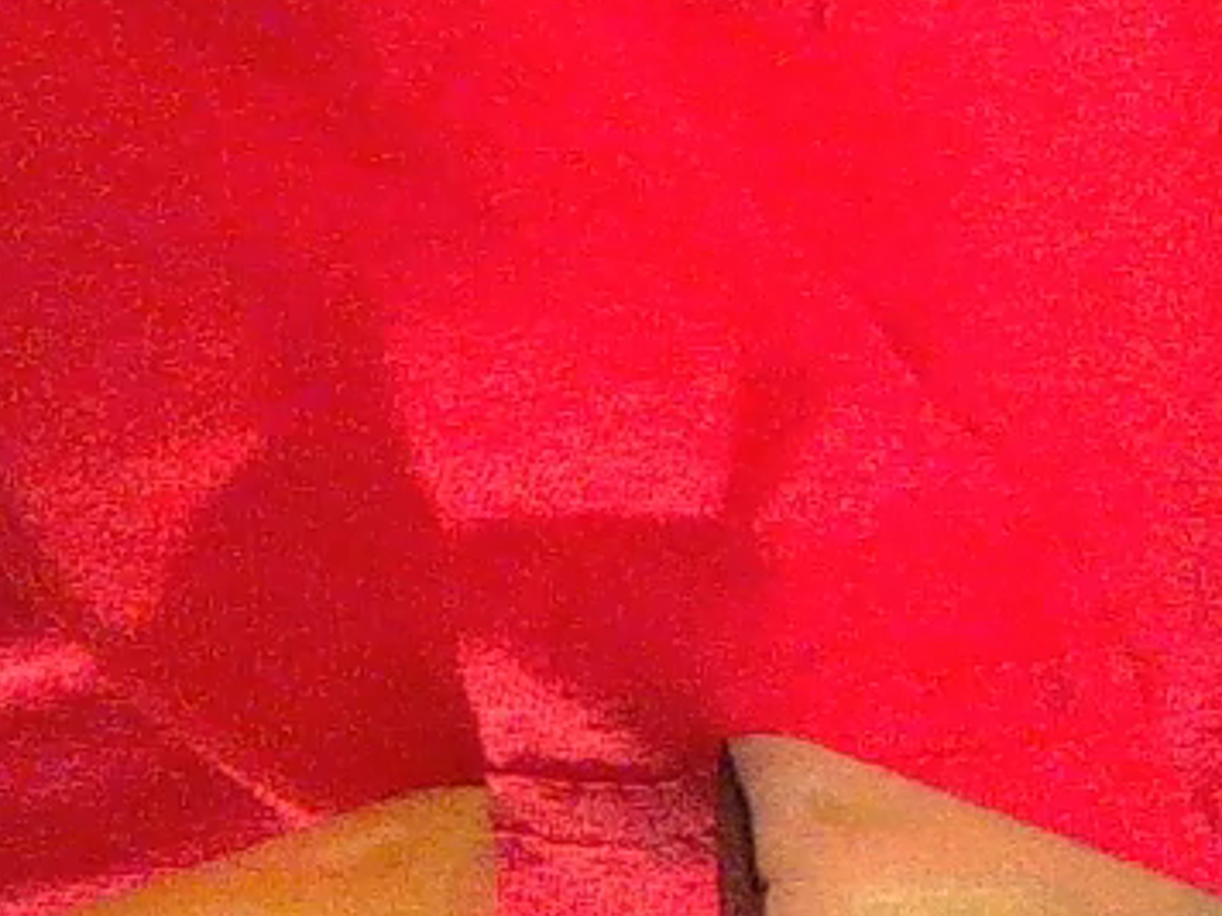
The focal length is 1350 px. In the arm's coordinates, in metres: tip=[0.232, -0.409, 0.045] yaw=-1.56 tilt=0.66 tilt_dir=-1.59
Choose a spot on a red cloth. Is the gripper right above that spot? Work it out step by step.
Red cloth: pixel (537, 108)
Where the gripper would land: (565, 775)
Gap right in the image ~ 0.005 m (as if seen from straight overhead; perspective puts the point's pixel left of the landing spot)
Gap up in the image ~ 0.047 m
Image right, in the arm's axes = (cos(yaw), sin(yaw)) = (cos(-1.56), sin(-1.56)) = (0.011, -1.000)
Image up, in the arm's axes = (-sin(yaw), cos(yaw)) = (1.000, 0.011)
Move = gap right * image right + gap up * image up = 0.005 * (0.011, -1.000) + 0.047 * (1.000, 0.011) = (0.047, -0.004) m
Goal = tip + move = (0.232, -0.409) + (0.047, -0.004) = (0.279, -0.413) m
Length of the move = sqrt(0.047**2 + (-0.004)**2) = 0.047 m
Lined up (within 0.02 m)? 0.047 >= 0.02, so no
